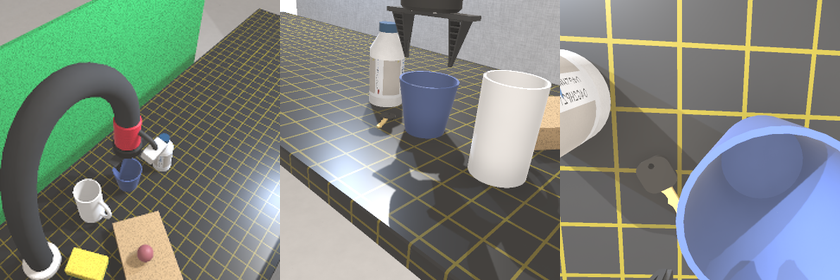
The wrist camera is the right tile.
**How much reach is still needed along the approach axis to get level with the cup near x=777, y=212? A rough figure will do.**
Close to 8 cm.

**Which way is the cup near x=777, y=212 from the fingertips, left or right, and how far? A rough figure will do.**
From here, 1 cm right.

